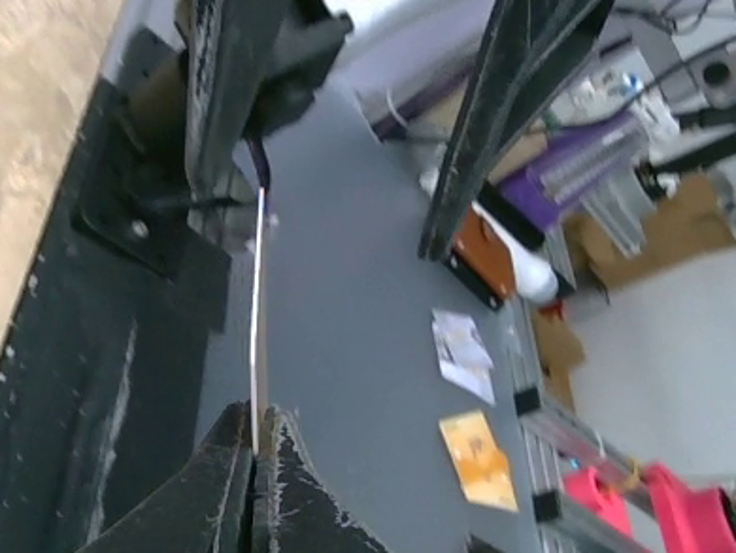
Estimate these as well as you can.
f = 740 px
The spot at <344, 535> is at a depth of 82 millimetres.
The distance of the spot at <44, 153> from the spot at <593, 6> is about 326 millimetres.
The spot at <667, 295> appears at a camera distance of 2878 millimetres.
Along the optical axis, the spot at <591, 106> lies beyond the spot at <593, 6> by 735 millimetres.
